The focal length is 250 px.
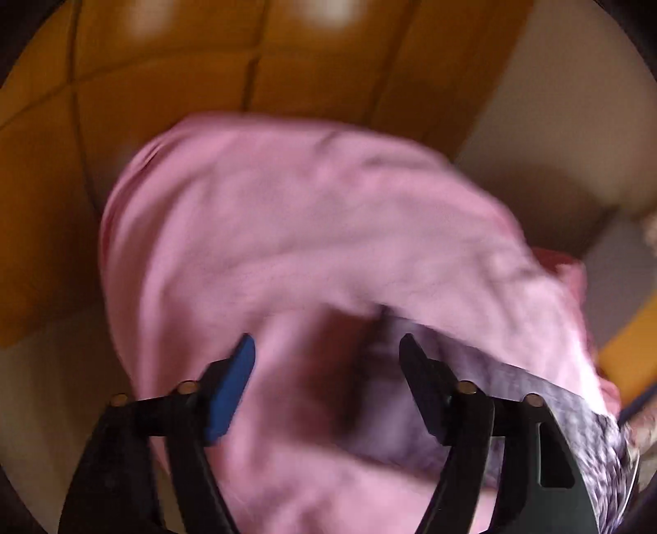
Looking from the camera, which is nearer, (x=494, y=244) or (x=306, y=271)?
(x=306, y=271)

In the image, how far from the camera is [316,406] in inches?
6.13

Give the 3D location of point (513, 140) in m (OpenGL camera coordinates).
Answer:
(0.886, 0.638, -0.845)

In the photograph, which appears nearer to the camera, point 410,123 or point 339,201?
point 339,201

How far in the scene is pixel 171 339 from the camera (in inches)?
6.22

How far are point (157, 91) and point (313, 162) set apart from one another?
0.36 m

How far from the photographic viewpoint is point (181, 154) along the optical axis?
0.24m

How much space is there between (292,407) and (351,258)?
143 mm

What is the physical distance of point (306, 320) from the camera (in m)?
0.19

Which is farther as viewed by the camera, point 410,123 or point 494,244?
point 410,123

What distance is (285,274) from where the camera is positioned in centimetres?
20.9

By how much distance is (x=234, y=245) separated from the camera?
0.692 ft

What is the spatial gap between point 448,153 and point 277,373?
4.259ft

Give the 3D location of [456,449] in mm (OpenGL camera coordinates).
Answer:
(34, -47, -49)

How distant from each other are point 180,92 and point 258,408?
53.6 centimetres

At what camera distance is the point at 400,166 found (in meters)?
0.35

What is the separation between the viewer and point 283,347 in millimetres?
175
